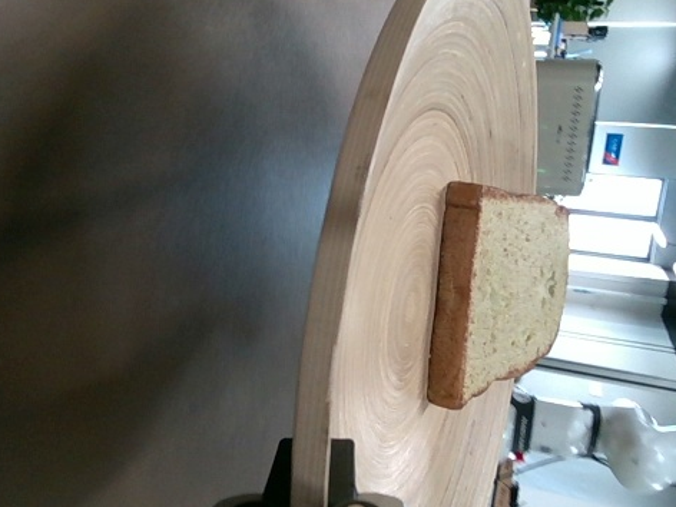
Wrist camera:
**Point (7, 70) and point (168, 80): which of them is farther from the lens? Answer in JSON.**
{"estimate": "point (168, 80)"}

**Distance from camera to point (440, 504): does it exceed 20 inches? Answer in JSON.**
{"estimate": false}

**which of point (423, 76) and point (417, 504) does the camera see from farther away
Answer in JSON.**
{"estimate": "point (417, 504)"}

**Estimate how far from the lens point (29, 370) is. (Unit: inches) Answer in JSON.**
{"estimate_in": 5.5}

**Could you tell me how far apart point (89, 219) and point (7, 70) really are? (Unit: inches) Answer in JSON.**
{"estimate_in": 1.7}

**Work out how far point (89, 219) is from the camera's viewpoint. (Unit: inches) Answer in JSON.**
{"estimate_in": 6.0}

